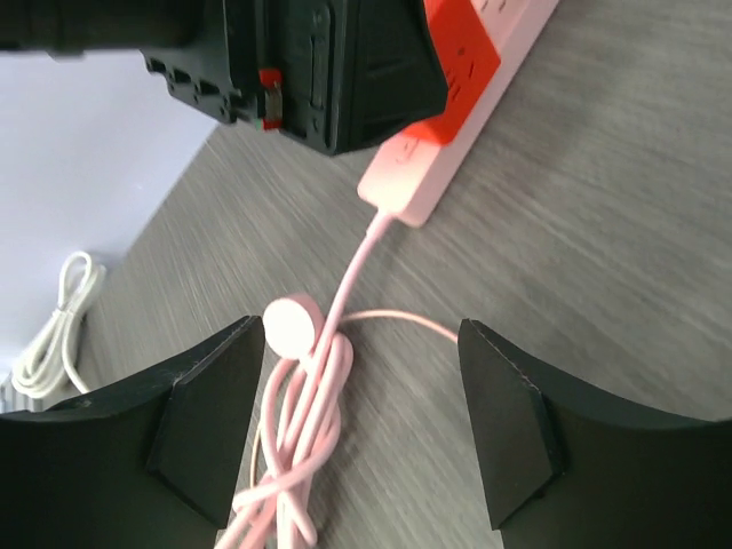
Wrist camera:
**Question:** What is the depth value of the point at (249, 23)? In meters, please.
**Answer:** About 0.133 m

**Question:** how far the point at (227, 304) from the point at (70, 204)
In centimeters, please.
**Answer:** About 27.0 cm

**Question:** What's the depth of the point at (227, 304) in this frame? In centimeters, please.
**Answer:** About 37.0 cm

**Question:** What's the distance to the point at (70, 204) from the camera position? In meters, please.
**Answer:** About 0.495 m

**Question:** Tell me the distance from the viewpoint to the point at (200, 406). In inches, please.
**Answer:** About 3.7 in

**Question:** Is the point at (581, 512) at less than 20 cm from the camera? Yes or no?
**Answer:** Yes

